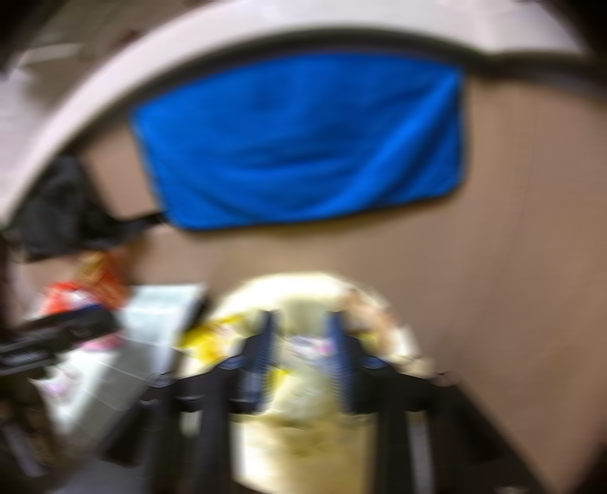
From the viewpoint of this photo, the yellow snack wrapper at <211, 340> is 22.7 centimeters away.
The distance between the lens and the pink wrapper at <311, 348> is 23.2 centimeters.
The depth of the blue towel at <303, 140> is 20.0 centimeters.
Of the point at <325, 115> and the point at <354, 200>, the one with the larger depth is the point at <354, 200>.
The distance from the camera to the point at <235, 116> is 18.7 centimeters.
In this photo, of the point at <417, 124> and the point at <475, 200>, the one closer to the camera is the point at <417, 124>.
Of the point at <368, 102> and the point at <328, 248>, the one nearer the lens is the point at <368, 102>.
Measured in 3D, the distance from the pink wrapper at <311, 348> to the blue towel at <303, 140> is 20.7 centimeters.
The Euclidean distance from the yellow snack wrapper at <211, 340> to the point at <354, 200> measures 21.1 centimeters.
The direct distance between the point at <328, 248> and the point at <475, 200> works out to 19.8 centimeters.
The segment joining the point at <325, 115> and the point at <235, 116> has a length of 8.5 centimeters.
